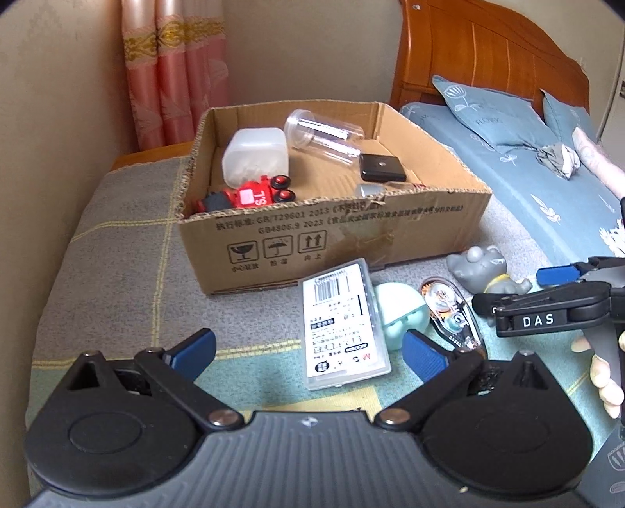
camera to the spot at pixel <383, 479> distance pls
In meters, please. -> approximately 0.041 m
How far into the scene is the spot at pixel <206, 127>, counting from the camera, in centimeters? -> approximately 29.9 cm
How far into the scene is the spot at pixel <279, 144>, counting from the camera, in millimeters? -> approximately 271 mm
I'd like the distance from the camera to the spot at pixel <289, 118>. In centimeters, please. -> approximately 33.3 cm
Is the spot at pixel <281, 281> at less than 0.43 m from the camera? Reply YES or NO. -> YES
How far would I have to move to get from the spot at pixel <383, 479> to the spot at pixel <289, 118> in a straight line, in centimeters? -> approximately 36.7 cm
